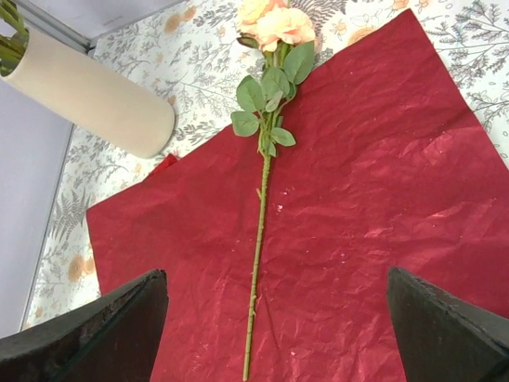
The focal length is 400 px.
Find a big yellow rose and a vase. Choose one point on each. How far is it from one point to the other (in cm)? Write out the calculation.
Big yellow rose: at (284, 25), depth ≈ 46.8 cm
Vase: at (90, 95), depth ≈ 50.8 cm
Difference in the image plane ≈ 25.6 cm
Depth difference = 50.8 - 46.8 = 4.0 cm
Straight-line distance = √(difference in the image plane² + depth difference²) = √(25.6² + 4.0²) = 25.9 cm
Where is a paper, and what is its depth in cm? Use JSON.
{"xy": [397, 194], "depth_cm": 39.9}
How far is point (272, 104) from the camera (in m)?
0.47
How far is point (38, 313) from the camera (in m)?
0.70
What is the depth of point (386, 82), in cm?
43.7
